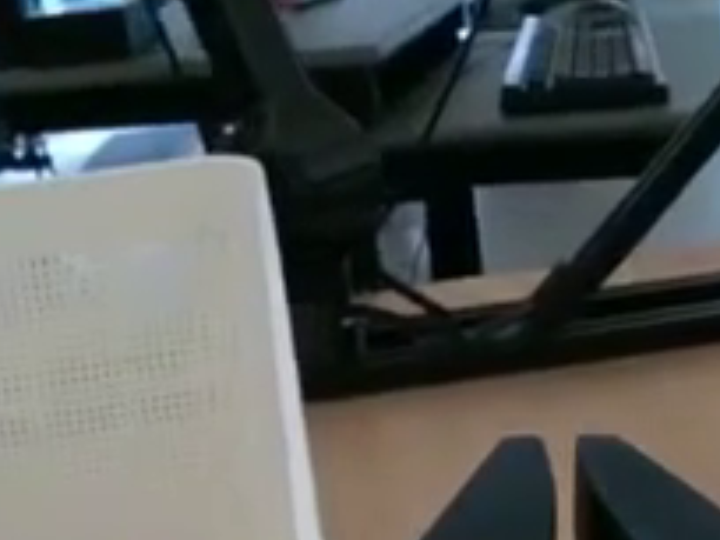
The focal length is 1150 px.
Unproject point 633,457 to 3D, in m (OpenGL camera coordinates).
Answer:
(0.024, -0.016, -0.099)

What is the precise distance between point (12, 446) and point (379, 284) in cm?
39.0

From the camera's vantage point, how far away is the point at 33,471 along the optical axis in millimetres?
395

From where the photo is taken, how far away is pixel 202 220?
378 mm

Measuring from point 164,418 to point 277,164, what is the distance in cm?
27.3

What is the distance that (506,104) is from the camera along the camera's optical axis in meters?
1.052

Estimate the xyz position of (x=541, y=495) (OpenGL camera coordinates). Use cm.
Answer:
(1.5, -1.8, -9.0)

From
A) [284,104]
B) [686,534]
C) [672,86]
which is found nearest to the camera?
[686,534]

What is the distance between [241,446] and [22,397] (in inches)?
2.91

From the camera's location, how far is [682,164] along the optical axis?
2.213ft

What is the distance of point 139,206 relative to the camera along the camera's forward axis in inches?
14.82

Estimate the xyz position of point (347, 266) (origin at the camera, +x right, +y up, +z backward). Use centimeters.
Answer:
(-0.6, 0.2, -71.5)

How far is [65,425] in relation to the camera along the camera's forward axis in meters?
0.391

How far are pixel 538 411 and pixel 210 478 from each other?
299 millimetres

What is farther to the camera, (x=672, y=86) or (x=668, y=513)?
(x=672, y=86)

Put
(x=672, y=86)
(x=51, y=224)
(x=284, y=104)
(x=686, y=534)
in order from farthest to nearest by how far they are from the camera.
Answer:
(x=672, y=86), (x=284, y=104), (x=51, y=224), (x=686, y=534)

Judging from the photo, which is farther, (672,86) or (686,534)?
(672,86)

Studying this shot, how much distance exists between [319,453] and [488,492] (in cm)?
55.9

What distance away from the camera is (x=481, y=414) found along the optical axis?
659 mm

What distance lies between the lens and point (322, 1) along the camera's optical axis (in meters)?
1.494

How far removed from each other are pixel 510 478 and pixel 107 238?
0.983ft

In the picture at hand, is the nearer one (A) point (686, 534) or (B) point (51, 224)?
(A) point (686, 534)

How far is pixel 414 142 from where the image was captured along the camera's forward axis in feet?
3.394
